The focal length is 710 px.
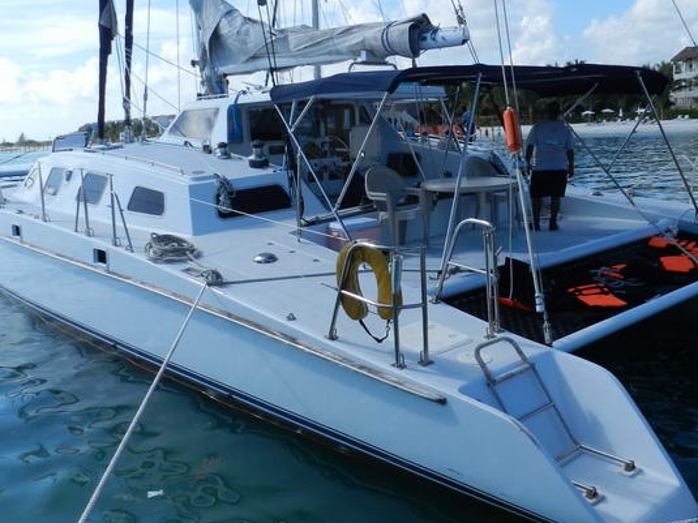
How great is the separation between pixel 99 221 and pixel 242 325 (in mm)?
3251

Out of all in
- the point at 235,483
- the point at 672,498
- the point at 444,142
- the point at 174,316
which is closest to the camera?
the point at 672,498

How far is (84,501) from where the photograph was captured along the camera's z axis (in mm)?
4815

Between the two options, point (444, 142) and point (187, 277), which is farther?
point (444, 142)

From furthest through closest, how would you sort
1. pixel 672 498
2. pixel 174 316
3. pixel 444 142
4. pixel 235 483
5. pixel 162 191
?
pixel 444 142 → pixel 162 191 → pixel 174 316 → pixel 235 483 → pixel 672 498

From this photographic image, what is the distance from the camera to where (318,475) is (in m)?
4.78

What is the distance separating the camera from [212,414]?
5.80m

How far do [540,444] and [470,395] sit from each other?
0.45 meters

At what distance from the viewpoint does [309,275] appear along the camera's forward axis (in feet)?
16.4

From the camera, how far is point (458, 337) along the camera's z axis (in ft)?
15.0

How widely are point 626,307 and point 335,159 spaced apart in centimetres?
409

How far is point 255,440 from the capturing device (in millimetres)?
5311

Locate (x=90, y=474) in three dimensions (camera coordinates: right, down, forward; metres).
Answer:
(-1.76, 1.45, 5.15)

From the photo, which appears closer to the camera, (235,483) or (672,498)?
(672,498)

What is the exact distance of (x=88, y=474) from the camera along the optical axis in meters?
5.15

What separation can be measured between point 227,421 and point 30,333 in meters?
3.73

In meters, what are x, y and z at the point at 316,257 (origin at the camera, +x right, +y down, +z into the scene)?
(-0.26, -0.04, 5.98)

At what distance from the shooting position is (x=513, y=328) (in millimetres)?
4930

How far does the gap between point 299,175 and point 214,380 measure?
6.50 feet

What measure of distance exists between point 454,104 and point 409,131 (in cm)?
315

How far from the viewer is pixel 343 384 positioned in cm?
450

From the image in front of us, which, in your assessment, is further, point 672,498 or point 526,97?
point 526,97

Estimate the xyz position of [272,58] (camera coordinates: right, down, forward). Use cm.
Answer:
(-87, -233, 815)
